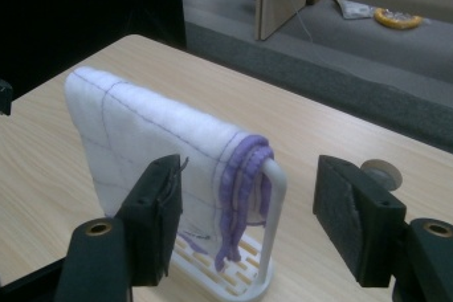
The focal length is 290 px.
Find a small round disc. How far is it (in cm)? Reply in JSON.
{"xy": [382, 172], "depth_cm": 36.3}
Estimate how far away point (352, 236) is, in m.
0.077
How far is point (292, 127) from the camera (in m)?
0.415
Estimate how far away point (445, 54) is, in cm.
154.5
